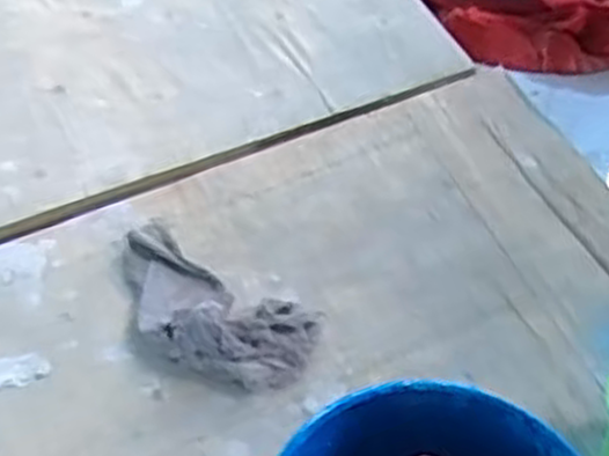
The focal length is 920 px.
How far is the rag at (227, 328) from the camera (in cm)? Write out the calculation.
Edge pixels: (120, 255), (308, 364)
Physical size ~ 17.9 cm
Size in pixels = sqrt((308 - 120)**2 + (364 - 255)**2) = 217 px
Distance from the camera = focal length * physical size / size in pixels = 920 * 17.9 / 217 = 75.9 cm
